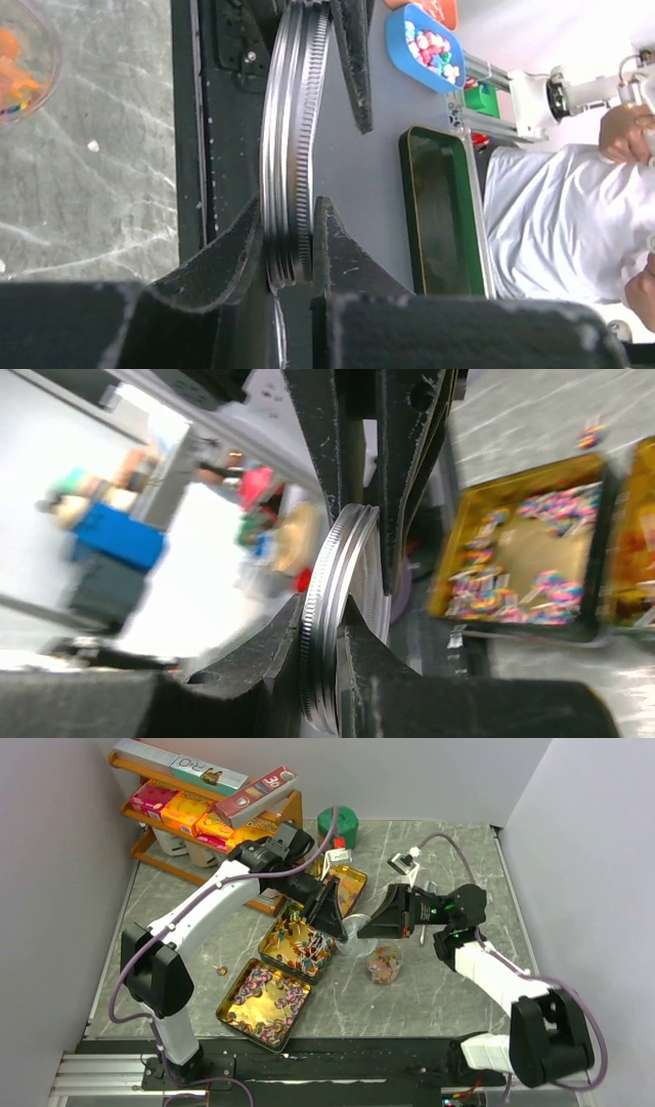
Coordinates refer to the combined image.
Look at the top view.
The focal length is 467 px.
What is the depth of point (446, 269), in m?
0.712
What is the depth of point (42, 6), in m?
0.362
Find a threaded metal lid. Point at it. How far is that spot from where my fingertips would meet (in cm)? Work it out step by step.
Where the fingertips would meet: at (297, 205), depth ~ 14.9 cm
Threaded metal lid: at (285, 160), depth ~ 11.0 cm
Forward = object depth - fingertip depth = 11.0 - 14.9 = -3.9 cm
Right of the fingertips ~ -0.1 cm
Down from the fingertips ~ -1.5 cm
Total distance = sqrt(forward**2 + right**2 + down**2) = sqrt((-3.9)**2 + (-0.1)**2 + (-1.5)**2) = 4.2 cm
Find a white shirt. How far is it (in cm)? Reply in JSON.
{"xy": [556, 218], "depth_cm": 90.1}
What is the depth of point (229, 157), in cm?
46.2
